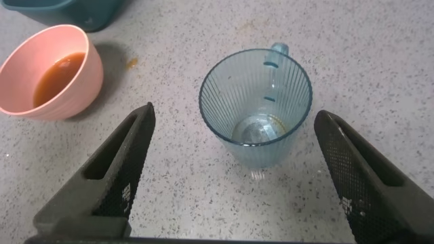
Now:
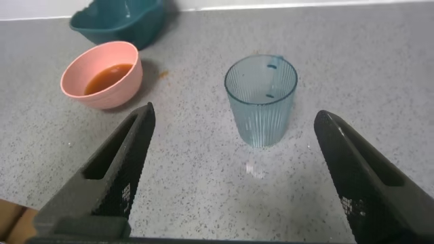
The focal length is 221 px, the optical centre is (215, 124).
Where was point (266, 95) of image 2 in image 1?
[265, 97]
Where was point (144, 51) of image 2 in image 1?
[107, 30]
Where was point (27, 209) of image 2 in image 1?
out of view
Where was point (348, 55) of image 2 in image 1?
[377, 22]
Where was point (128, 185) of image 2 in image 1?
on the gripper
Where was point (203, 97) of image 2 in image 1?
[182, 94]
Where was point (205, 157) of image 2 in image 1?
[188, 183]
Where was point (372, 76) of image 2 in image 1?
[411, 53]
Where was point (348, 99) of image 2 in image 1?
[377, 92]
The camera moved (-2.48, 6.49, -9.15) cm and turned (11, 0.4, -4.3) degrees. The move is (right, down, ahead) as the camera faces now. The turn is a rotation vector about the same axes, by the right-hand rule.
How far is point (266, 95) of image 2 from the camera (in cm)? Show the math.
Same point in image 1: (265, 97)
Lens distortion: small
Without the rotation = (265, 97) rotated by (-11, -0.4, 4.3) degrees = (263, 143)
Shift in y = 143 - 95 = 48 px
Pixels from centre = 143 - 124 = 19 px
Depth = (focal length * move down - pixels from centre * move ahead) / shift = (221 * 6.49 - 19 * (-9.15)) / 48 = (1434.29 - (-173.85)) / 48 = 1608.14 / 48 = 33.5 cm
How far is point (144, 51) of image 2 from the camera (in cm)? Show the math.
Same point in image 1: (107, 30)
Lens distortion: small
Without the rotation = (107, 30) rotated by (-11, -0.4, 4.3) degrees = (117, 69)
Shift in x = 117 - 144 = -27 px
Pixels from centre = 117 - 215 = -98 px
Depth = (focal length * move right - pixels from centre * move ahead) / shift = (221 * (-2.48) - (-98) * (-9.15)) / (-27) = (-548.08 - 896.7) / (-27) = -1444.78 / (-27) = 53.5 cm
